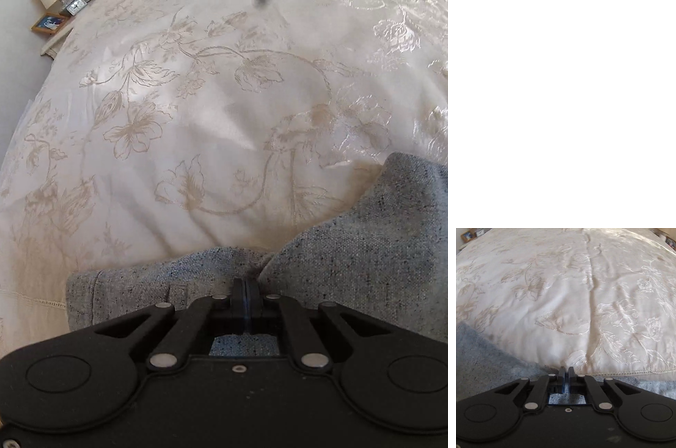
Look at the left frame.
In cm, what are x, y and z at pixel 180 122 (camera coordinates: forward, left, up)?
(21.2, 3.9, 9.0)

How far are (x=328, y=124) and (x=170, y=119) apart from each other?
0.14 metres

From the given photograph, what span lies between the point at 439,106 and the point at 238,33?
213 mm

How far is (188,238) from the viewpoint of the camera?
18.0 centimetres

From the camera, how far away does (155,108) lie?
23.0 cm

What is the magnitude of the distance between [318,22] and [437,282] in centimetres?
26.0

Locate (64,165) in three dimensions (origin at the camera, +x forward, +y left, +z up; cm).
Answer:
(26.2, 19.6, 7.1)

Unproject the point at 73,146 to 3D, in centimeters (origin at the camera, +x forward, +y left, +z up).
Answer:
(26.6, 18.7, 9.5)

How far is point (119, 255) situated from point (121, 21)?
0.48 m

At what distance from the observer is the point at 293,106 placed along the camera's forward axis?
6.98 inches

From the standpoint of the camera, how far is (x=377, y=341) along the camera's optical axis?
5.9 cm

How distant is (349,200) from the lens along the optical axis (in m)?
0.15

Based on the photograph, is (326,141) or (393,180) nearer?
(393,180)

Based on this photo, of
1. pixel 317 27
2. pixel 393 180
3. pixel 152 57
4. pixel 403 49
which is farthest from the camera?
pixel 152 57

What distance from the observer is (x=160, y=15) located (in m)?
0.30

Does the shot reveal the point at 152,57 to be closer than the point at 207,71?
No

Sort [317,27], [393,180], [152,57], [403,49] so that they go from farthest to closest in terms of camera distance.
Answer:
[152,57] → [317,27] → [403,49] → [393,180]

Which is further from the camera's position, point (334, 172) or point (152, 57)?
point (152, 57)

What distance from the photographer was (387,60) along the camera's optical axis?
15.6cm

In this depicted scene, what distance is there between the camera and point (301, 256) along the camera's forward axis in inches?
5.17

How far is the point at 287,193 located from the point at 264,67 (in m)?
0.13

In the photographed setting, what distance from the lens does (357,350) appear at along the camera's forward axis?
2.27 inches

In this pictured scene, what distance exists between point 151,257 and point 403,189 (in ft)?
0.58
